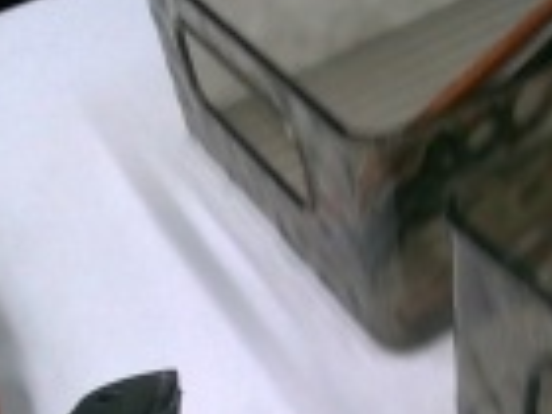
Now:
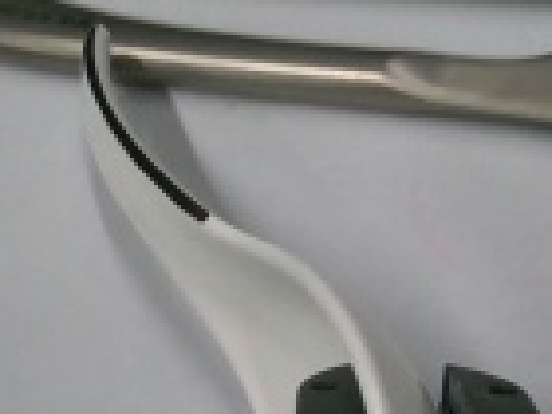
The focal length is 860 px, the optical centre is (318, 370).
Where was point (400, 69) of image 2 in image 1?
out of view
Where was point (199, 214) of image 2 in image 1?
out of view
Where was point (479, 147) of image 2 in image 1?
out of view
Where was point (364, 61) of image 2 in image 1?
out of view
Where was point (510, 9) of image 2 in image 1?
out of view
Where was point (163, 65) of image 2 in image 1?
out of view
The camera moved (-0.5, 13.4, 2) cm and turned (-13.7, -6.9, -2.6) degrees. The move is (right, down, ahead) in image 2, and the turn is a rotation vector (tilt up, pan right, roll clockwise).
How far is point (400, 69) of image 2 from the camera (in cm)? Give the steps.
In image 1: out of view, so can't triangulate
Estimated depth ≈ 15.1 cm
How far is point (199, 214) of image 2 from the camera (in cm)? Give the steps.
In image 1: out of view, so can't triangulate
Estimated depth ≈ 12.3 cm
